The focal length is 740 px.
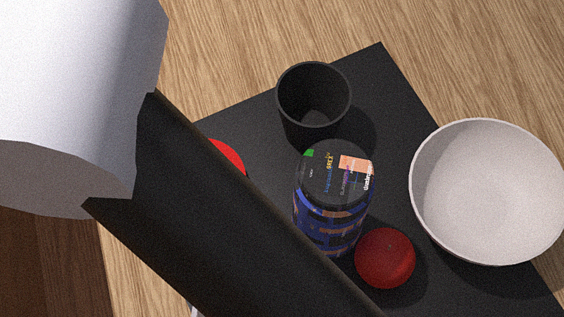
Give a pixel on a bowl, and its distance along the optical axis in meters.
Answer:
(488,192), 0.849 meters

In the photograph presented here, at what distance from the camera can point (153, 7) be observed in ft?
1.096

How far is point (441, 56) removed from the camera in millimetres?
934

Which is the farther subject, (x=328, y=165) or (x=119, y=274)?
(x=119, y=274)

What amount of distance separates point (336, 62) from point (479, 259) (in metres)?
0.303

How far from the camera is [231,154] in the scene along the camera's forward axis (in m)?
0.844

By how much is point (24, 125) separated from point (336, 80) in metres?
0.577

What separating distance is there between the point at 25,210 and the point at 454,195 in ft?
1.942

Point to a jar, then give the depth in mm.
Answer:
(333, 195), 683 mm

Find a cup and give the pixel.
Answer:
[311, 102]

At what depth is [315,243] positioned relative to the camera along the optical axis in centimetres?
76.9

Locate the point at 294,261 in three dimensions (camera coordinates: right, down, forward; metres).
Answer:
(0.006, 0.049, 0.349)

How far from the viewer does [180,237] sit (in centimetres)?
32.8

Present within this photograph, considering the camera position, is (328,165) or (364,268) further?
(364,268)

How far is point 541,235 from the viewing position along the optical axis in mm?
798

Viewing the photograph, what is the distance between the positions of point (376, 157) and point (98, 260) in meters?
0.870

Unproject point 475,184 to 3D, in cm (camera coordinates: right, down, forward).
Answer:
(22.4, 3.0, 85.3)

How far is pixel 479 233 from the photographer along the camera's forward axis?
827 mm

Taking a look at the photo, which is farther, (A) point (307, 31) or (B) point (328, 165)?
(A) point (307, 31)

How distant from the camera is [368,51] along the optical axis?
0.935 metres
